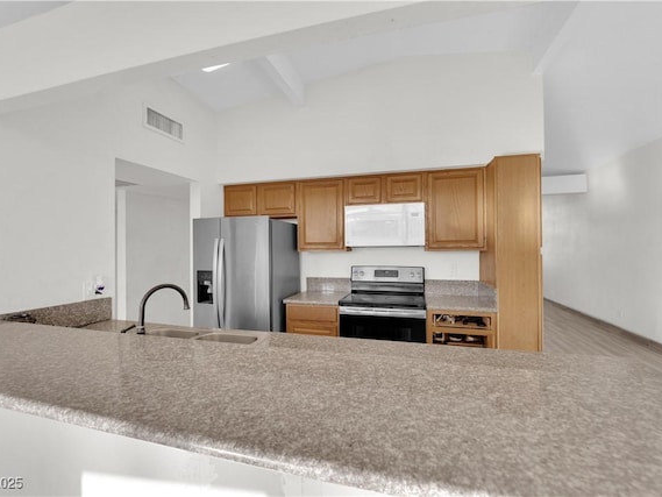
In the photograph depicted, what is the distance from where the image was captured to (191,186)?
338 centimetres

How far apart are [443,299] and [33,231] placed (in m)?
3.14

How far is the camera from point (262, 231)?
295cm

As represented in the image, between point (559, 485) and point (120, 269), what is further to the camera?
point (120, 269)

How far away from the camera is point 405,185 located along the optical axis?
3.19 meters

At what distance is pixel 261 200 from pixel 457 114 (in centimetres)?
224

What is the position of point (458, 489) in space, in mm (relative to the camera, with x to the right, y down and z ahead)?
(159, 300, 392)

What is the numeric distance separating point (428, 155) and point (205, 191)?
238cm

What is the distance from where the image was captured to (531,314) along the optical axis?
2.54 metres

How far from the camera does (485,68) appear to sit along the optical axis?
298 centimetres

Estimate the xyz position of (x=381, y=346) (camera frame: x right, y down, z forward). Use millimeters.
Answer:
(214, 419, 1347)

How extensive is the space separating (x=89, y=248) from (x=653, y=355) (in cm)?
596

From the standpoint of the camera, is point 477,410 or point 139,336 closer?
point 477,410

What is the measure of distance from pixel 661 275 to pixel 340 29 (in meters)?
5.17

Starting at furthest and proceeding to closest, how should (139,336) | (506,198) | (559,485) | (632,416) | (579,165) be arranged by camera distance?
(579,165) → (506,198) → (139,336) → (632,416) → (559,485)

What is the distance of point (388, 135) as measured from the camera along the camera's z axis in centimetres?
323

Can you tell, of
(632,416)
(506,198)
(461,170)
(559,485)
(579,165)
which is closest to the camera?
(559,485)

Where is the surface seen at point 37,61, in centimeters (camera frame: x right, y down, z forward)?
(-133, -85, 142)

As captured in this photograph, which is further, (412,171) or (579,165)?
(579,165)

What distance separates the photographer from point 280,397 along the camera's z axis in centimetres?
63

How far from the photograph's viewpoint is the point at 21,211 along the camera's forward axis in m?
1.77

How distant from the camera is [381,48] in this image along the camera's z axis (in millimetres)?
3011

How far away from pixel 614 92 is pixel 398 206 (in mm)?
2740
